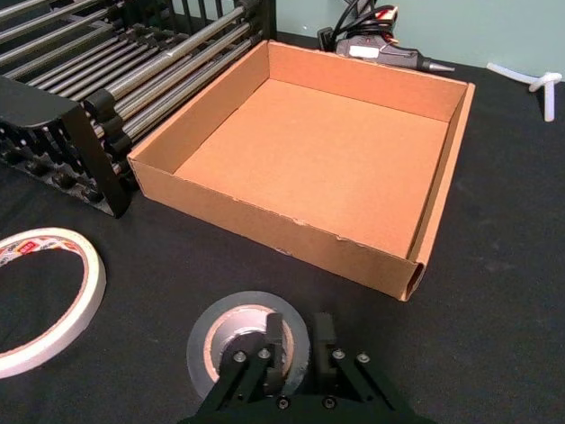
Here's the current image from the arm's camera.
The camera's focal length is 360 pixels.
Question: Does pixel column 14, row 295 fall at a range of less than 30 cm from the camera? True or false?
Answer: true

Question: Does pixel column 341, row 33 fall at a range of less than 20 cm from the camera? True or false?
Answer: false

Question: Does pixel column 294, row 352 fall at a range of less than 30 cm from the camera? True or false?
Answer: true

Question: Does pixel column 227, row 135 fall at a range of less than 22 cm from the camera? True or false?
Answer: false

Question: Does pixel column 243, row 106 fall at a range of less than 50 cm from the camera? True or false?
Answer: true

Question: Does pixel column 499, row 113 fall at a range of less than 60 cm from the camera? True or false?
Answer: true

